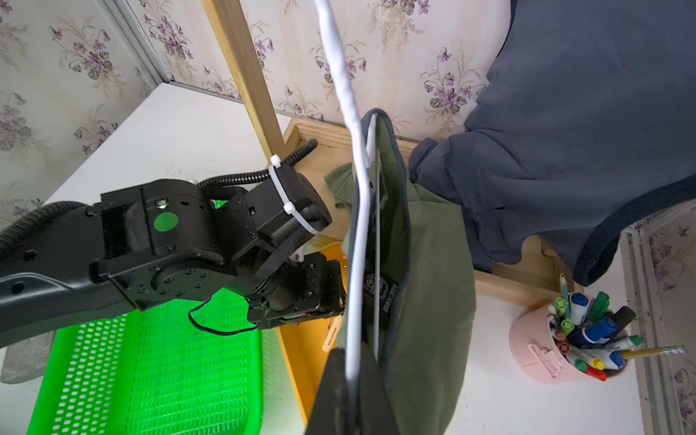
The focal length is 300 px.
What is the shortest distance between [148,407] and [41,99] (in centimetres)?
61.6

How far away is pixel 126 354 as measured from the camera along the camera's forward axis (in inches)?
18.44

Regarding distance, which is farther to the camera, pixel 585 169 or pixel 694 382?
pixel 694 382

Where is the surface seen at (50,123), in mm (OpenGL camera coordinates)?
(-640, 191, -627)

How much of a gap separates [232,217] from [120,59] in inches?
30.33

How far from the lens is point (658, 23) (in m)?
0.23

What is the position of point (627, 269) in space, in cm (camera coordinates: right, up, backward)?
(50.1, -8.5, -53.0)

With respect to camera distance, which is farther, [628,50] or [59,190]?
[59,190]

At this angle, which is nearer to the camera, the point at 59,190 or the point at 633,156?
the point at 633,156

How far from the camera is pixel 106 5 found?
2.095 ft

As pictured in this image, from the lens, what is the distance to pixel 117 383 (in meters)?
0.45

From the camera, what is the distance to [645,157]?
0.26m

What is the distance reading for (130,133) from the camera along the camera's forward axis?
705 mm

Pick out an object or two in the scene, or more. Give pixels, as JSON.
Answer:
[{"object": "white wire hanger", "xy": [336, 55]}]

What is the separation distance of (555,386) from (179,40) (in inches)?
38.38

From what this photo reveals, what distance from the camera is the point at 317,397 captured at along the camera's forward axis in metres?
0.08

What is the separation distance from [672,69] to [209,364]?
617 millimetres

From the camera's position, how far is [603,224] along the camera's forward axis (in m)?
0.30
